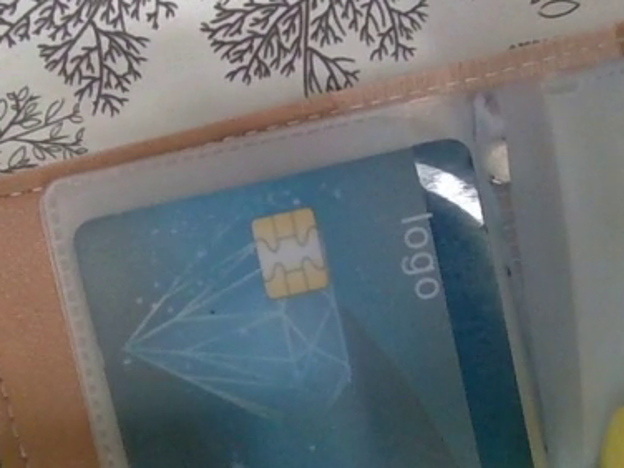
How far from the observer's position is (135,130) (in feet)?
0.305

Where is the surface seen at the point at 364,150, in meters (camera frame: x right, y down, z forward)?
(0.007, -0.011, 0.087)

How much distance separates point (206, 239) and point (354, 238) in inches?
0.78

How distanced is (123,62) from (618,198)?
0.074 metres

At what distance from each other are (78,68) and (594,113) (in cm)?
7.4

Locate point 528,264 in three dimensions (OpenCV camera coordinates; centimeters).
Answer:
(3.0, 0.4, 9.4)

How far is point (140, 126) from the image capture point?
0.093 metres

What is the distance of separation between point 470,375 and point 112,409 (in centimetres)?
4.9

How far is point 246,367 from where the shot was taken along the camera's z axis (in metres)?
0.087

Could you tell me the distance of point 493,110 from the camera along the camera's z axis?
9.4 cm

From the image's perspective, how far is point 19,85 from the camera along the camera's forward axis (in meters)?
0.091

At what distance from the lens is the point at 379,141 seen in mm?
88

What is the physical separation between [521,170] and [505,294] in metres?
0.018

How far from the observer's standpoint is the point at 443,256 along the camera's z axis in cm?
8.9

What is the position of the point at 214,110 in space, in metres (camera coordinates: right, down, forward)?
(-0.014, -0.018, 0.094)

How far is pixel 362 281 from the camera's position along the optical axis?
88 mm

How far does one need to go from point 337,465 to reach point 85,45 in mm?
70

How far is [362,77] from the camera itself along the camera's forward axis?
0.096m
